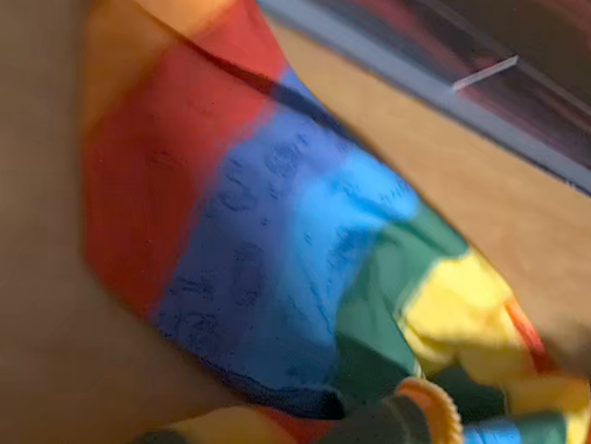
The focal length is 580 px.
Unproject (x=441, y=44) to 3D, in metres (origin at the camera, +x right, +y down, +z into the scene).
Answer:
(0.101, -0.112, 0.418)

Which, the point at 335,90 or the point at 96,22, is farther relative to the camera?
the point at 335,90

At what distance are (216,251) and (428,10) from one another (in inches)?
8.16

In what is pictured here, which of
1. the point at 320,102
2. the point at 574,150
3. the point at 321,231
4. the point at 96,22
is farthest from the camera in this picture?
the point at 574,150

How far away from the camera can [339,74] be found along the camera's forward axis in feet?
1.243

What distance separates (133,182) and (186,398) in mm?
102

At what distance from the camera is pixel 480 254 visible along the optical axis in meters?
0.383

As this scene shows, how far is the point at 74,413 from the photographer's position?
0.255 metres

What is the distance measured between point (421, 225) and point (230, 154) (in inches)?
5.01

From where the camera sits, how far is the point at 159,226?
0.927 ft

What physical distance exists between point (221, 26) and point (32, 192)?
0.119 metres

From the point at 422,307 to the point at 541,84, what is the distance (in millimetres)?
193

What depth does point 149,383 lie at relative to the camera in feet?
0.907

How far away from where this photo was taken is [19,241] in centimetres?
25.7

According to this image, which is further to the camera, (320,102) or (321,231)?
(320,102)

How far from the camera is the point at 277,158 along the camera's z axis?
307mm

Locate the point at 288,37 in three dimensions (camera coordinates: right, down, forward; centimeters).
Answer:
(-0.3, -10.0, 36.1)

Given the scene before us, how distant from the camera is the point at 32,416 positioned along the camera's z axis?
0.246m

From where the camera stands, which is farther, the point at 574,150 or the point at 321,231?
the point at 574,150

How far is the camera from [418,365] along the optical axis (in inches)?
14.09

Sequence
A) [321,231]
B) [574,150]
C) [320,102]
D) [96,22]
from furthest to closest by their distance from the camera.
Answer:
[574,150], [320,102], [321,231], [96,22]

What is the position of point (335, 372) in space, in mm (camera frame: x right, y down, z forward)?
(22, 78, 313)

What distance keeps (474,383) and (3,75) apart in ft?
1.018
